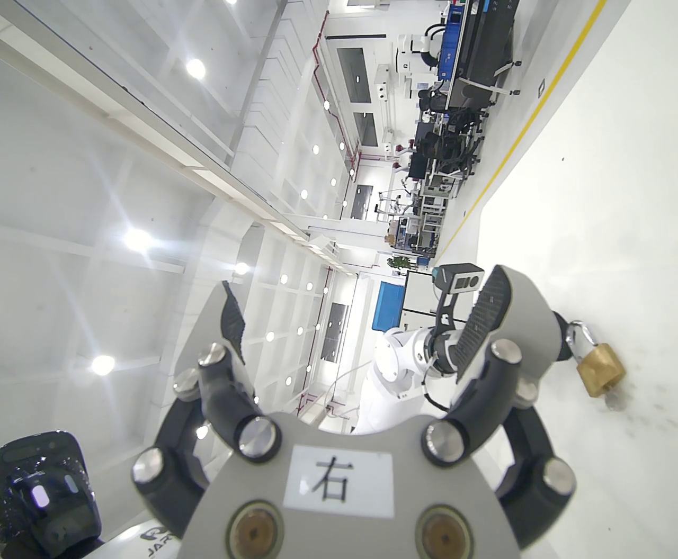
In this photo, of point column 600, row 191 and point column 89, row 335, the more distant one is point column 89, row 335.
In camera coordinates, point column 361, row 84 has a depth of 5.83 meters.
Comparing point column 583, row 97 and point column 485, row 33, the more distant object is point column 485, row 33.
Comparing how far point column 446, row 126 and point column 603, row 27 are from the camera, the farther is point column 446, row 126.
